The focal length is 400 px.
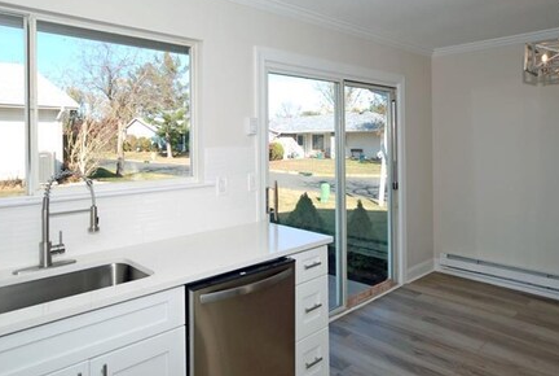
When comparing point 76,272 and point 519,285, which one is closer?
point 76,272

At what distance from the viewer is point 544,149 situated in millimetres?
3780

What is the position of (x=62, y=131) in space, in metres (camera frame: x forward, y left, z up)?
(2.00, 1.10, 0.29)

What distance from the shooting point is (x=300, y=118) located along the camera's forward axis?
3.14m

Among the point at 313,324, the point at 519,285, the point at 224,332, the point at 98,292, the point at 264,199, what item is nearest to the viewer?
the point at 98,292

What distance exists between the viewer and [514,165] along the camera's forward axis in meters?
3.97

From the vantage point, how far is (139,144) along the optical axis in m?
2.29

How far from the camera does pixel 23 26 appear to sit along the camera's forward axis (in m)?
1.88

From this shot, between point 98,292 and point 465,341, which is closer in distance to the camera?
point 98,292

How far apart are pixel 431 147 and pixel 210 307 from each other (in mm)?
3555

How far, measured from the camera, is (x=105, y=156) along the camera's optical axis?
2156mm

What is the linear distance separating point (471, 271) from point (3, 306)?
164 inches

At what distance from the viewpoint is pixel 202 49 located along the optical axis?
2449 mm

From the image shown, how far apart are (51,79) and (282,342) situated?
1780mm

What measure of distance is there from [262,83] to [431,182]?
2.64m

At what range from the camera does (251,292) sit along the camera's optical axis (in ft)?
6.21

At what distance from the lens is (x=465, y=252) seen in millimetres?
4353

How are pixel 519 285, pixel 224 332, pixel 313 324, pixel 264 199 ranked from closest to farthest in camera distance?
pixel 224 332
pixel 313 324
pixel 264 199
pixel 519 285

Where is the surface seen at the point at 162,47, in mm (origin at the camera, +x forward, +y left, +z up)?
(2367, 704, 845)

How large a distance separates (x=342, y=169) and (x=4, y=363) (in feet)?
8.91

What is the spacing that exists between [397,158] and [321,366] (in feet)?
7.67

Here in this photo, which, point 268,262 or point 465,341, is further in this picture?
point 465,341

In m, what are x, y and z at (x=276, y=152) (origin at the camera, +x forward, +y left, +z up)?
(2.96, 0.02, 0.27)
